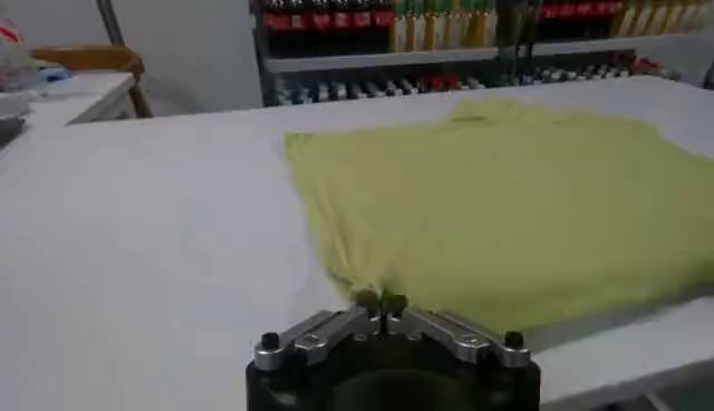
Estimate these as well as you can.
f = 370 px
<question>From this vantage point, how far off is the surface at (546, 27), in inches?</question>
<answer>57.6 in</answer>
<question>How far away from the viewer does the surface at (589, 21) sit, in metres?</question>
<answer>1.487 m</answer>
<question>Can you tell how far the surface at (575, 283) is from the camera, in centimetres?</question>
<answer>28.6 cm</answer>
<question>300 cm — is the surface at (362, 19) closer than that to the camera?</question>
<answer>yes</answer>
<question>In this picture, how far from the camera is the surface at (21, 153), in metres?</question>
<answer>0.521 m</answer>
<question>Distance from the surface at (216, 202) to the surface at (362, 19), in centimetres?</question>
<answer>110.7 cm</answer>
